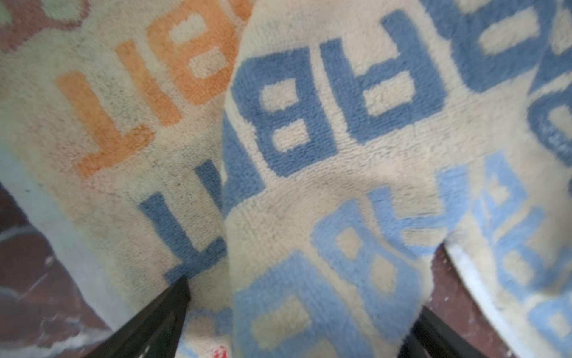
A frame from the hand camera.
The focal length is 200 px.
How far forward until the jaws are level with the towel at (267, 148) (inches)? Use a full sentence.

The forward distance from the fingertips along the approach axis to the towel is 0.5 inches.

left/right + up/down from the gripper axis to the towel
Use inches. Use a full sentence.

For a straight-on approach to the towel, shift the end effector 0.2 inches to the left and 2.4 inches up.

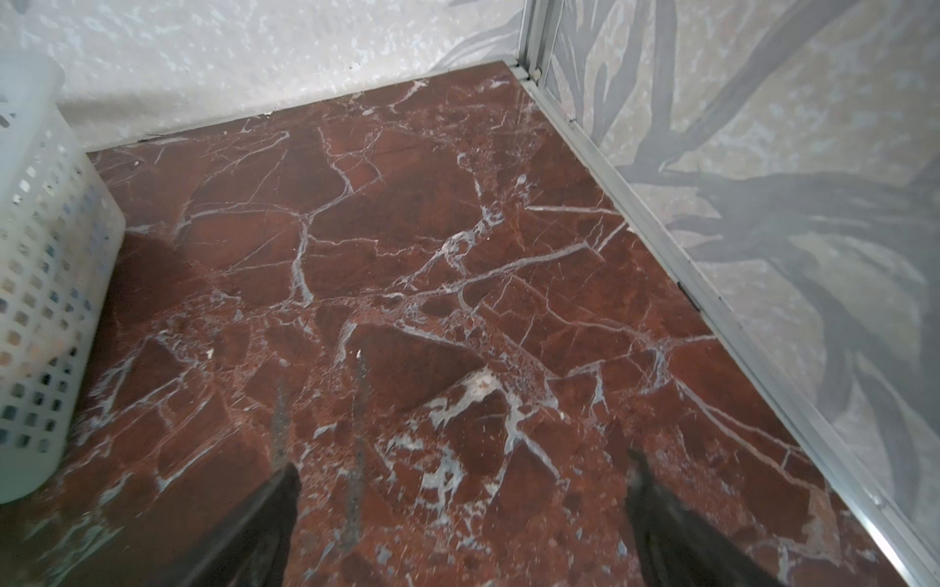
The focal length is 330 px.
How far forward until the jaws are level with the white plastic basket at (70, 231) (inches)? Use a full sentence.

The forward distance from the fingertips along the approach axis to the white plastic basket is 5.9 inches.

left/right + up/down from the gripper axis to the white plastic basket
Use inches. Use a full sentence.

For a straight-on approach to the white plastic basket, shift the end effector 9.8 inches to the left and 1.0 inches up.

